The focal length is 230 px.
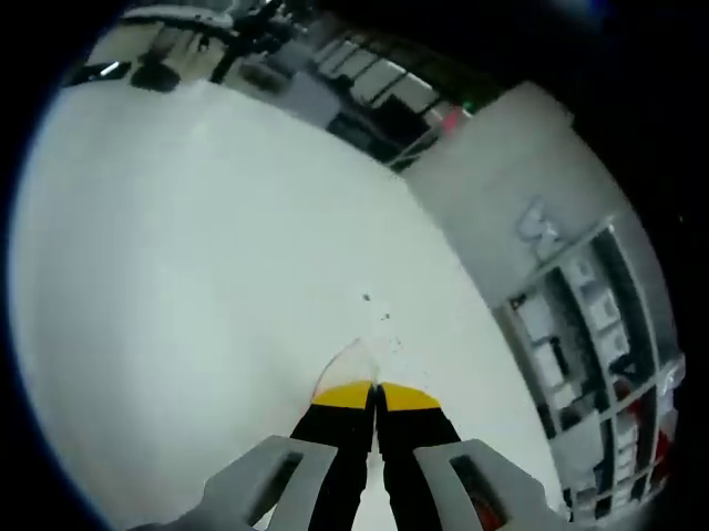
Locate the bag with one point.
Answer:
(352,364)

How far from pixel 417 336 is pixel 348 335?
121 mm

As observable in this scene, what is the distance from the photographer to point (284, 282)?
190 mm

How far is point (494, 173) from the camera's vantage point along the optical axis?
6.361 ft

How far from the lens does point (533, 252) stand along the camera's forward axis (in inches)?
75.20

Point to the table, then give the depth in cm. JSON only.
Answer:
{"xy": [166, 277], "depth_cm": 11.2}

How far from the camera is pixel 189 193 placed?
0.154 meters

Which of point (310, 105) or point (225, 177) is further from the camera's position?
point (310, 105)

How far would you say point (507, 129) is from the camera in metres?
1.750

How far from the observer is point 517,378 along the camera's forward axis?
58.7 centimetres

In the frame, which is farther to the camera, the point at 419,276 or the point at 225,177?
the point at 419,276

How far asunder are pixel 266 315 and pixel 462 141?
2.566 meters

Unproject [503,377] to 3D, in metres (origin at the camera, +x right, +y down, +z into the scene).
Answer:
(0.338, 0.255, 0.477)

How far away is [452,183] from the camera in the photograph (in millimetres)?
2157

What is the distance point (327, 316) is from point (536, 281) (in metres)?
2.364

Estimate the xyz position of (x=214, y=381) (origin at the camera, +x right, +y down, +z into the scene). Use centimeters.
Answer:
(-9.0, 6.2, 10.6)

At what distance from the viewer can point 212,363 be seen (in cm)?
11.1

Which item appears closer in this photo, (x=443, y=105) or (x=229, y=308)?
(x=229, y=308)

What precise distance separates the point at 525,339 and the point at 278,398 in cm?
208.9
